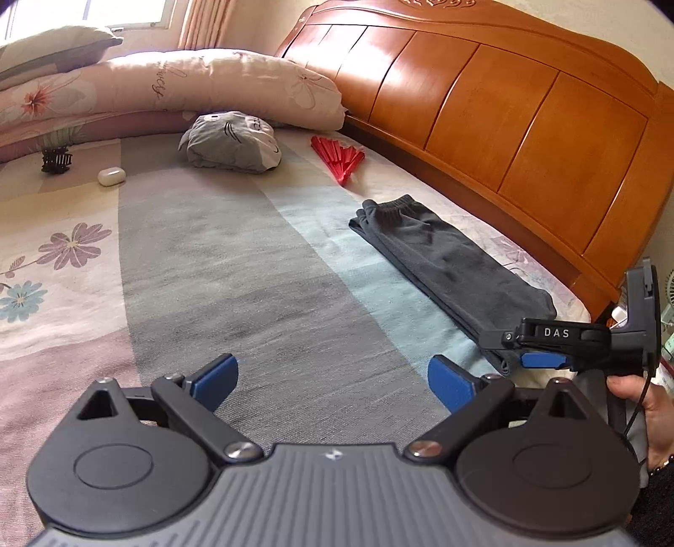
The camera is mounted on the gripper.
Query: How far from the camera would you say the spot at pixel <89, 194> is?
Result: Close to 38.4 cm.
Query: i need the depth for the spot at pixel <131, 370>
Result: Depth: 21.3 cm.
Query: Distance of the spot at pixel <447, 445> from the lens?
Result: It's 6.1 cm away.
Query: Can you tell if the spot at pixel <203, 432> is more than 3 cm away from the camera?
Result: yep
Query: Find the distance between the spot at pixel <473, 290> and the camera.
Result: 39.2 cm, roughly.
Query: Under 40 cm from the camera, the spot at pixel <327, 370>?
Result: yep
